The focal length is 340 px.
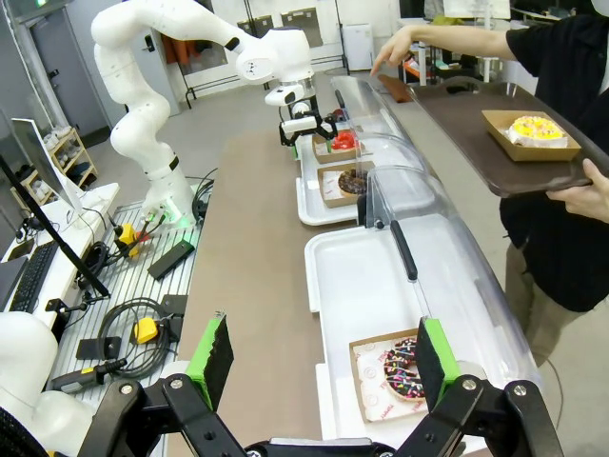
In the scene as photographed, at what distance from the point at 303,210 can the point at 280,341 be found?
12.12 inches

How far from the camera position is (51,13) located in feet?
8.772

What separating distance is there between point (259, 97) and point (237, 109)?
315mm

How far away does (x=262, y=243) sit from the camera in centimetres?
74.6

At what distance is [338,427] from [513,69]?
3.250 metres

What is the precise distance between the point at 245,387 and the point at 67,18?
4548mm

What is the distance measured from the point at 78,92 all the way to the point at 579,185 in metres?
4.891

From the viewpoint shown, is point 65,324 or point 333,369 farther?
point 65,324

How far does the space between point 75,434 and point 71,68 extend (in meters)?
4.528

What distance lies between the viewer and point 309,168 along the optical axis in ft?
2.979

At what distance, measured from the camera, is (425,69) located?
2832 mm

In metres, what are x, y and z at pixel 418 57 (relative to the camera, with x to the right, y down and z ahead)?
(1.072, -1.701, 2.855)

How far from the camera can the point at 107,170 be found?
3.278 m

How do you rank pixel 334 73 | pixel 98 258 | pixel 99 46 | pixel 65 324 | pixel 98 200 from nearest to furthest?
pixel 99 46, pixel 65 324, pixel 98 258, pixel 98 200, pixel 334 73

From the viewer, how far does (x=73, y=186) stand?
3.848ft

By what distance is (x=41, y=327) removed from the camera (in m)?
0.400

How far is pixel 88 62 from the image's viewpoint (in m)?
3.261

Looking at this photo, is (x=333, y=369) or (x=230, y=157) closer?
(x=333, y=369)

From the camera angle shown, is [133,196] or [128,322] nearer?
[128,322]

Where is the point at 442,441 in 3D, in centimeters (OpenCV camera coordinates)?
(3.7, 5.6, 7.7)

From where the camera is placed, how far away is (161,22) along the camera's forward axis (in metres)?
0.649

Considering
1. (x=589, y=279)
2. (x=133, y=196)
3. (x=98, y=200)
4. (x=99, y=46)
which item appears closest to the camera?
(x=589, y=279)

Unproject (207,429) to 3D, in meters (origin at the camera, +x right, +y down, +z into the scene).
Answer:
(-0.028, 0.055, 0.084)
